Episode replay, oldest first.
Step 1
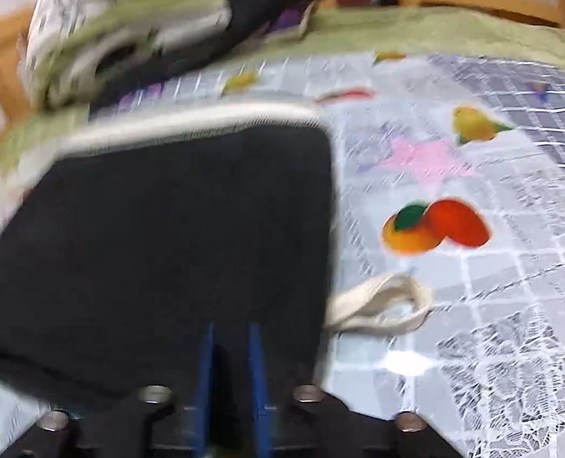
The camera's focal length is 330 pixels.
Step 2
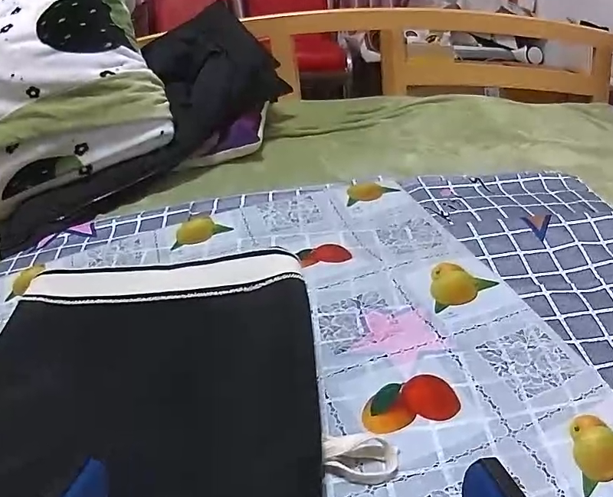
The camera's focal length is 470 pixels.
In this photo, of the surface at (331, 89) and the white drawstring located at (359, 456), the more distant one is the surface at (331, 89).
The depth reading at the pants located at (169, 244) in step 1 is 18.7 cm.
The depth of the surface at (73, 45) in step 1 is 58.3 cm.
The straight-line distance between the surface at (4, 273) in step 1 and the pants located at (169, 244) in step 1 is 15.5 cm.
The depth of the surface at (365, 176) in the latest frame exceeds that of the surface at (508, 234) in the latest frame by 19.3 cm.
